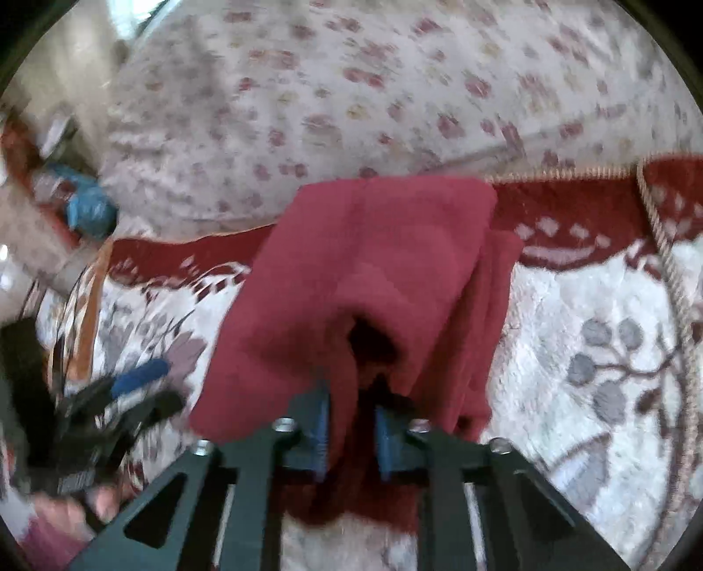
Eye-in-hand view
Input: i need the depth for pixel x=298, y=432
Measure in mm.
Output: about 76 mm
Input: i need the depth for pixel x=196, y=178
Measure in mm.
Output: about 400 mm
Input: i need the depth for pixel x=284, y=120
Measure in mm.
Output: about 291 mm
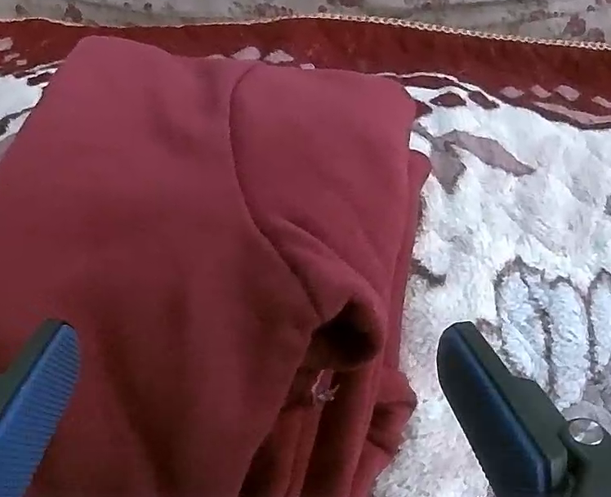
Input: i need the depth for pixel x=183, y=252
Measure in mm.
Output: about 163 mm
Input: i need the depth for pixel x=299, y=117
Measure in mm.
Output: about 205 mm
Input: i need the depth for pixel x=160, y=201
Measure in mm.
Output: about 180 mm
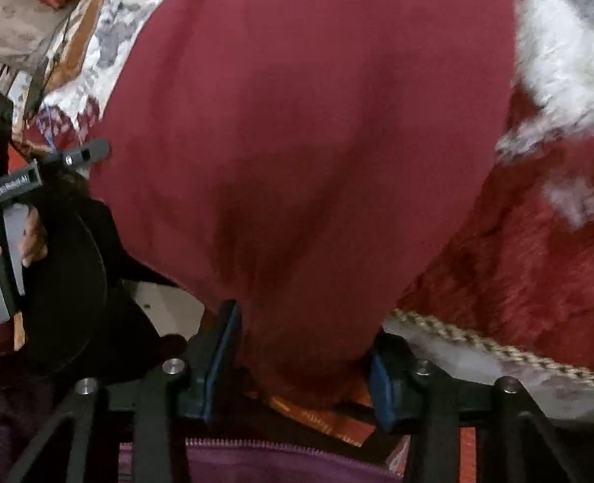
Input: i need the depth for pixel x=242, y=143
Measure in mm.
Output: about 125 mm
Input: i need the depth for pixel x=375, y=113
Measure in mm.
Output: about 92 mm
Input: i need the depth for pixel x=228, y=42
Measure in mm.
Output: about 134 mm
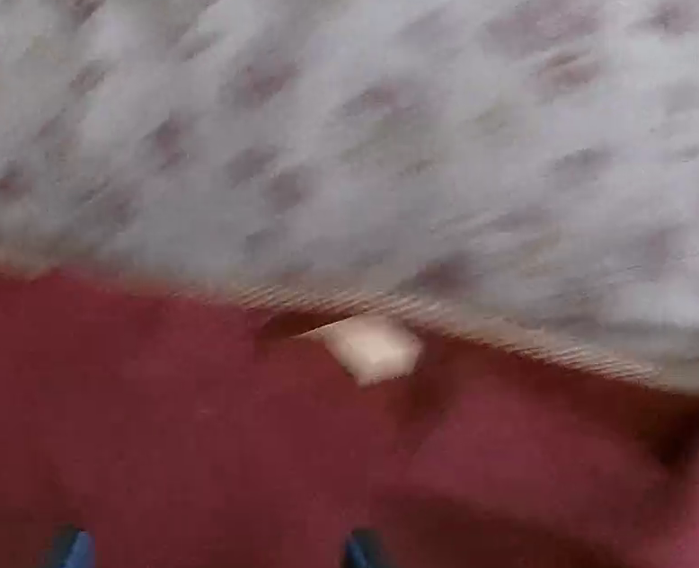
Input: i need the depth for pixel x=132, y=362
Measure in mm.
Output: about 219 mm
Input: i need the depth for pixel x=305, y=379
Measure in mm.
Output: about 230 mm
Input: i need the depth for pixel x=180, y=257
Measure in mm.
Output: about 299 mm
